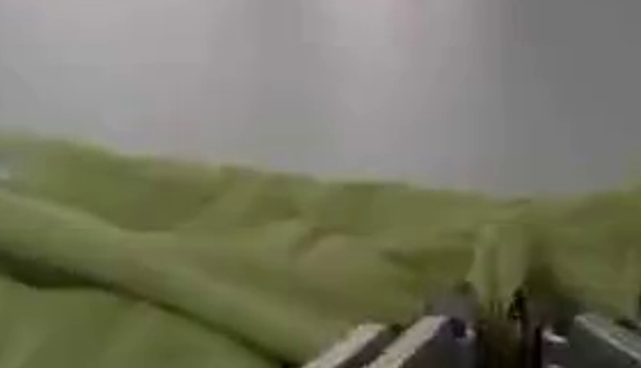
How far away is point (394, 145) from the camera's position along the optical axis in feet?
1.07

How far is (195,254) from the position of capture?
0.27 m

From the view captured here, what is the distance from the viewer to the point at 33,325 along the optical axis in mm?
256

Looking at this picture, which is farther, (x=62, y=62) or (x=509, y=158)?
(x=62, y=62)

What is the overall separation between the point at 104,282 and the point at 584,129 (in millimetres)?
201

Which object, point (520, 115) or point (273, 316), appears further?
point (520, 115)

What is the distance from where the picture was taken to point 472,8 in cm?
44.9

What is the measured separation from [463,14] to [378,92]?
107mm

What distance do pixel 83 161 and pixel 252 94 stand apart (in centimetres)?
8.3

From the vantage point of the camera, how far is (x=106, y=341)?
24.9cm

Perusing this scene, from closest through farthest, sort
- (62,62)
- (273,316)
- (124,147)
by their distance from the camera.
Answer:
(273,316), (124,147), (62,62)

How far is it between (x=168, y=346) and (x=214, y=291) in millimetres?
20

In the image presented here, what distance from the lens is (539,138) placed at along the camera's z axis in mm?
321

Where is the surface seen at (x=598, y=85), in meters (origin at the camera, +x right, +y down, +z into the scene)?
(0.137, -0.048, 0.356)

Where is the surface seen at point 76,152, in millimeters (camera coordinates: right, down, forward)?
(-97, -14, 338)

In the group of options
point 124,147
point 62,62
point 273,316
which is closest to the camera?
point 273,316

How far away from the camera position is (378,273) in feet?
0.81

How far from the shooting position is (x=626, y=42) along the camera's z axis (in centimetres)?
39.4

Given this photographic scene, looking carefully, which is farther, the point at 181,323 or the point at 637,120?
the point at 637,120

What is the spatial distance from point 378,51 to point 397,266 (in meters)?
0.18

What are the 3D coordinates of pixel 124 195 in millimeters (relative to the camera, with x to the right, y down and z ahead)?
(-72, 4, 314)

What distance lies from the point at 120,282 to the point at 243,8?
0.820 feet

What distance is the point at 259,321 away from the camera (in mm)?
237
